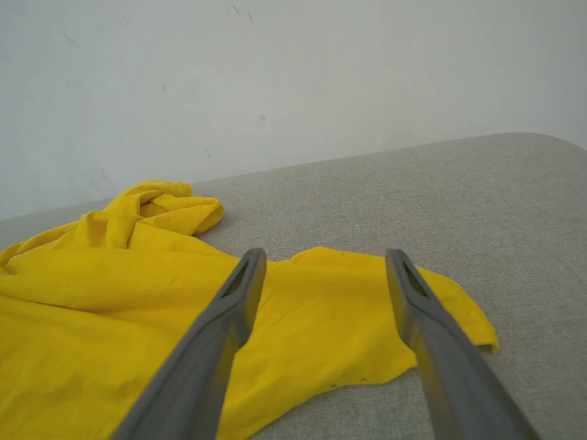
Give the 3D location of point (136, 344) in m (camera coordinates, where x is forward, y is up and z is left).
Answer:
(0.198, -0.078, 0.097)

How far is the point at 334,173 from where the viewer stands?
1.249ft

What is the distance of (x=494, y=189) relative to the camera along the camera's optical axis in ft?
0.894

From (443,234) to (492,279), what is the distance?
54 mm

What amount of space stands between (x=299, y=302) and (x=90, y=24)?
56.1cm

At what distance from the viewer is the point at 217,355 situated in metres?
0.072

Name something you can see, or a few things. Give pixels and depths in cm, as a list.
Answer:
- plain white wall (304, 73): 49.8 cm

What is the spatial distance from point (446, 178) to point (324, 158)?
30.3cm

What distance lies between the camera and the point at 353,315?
0.177m

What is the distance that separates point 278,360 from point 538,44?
23.64 inches

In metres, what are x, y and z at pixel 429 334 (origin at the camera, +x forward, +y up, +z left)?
(0.071, -0.028, -0.033)

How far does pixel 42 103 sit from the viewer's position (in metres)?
0.569

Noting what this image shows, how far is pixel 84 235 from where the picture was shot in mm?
288

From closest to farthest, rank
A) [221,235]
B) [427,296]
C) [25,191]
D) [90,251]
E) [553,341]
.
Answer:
[427,296], [553,341], [90,251], [221,235], [25,191]

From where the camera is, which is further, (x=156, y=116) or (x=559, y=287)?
(x=156, y=116)

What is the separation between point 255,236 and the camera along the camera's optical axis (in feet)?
0.931

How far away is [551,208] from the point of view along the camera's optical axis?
0.235 metres

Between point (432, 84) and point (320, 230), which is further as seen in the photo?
point (432, 84)
